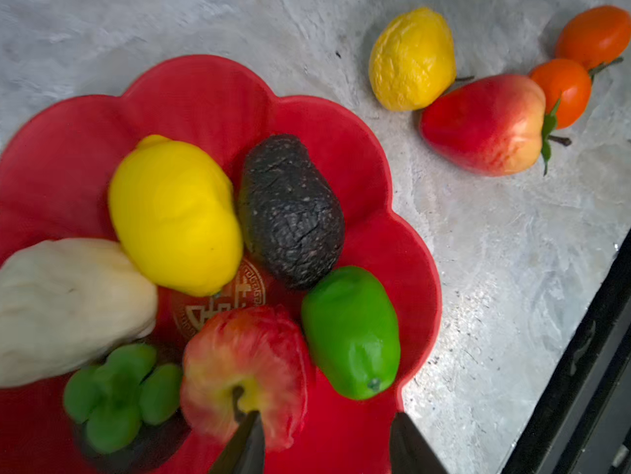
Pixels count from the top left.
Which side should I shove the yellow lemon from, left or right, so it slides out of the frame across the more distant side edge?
left
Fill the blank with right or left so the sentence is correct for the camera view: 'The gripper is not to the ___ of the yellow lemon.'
left
